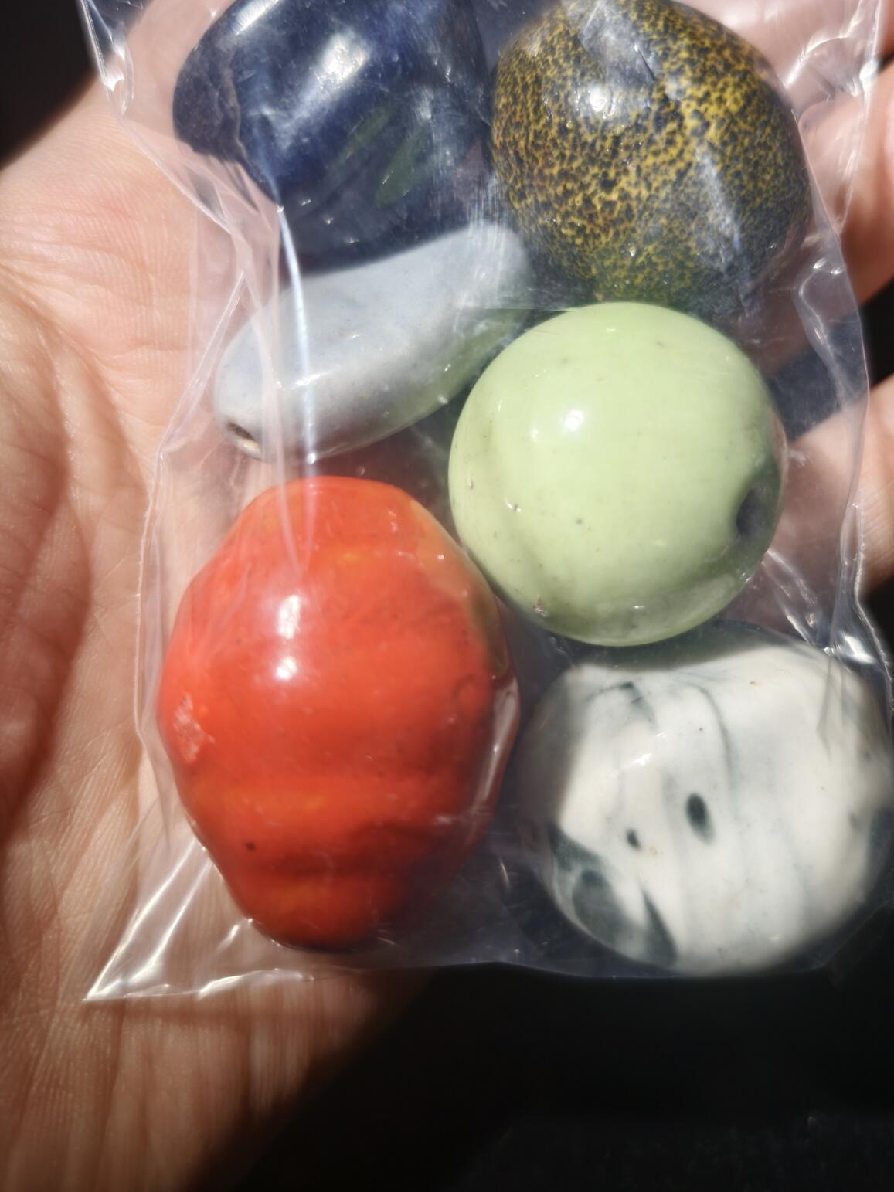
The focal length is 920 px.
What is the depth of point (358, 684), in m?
0.070
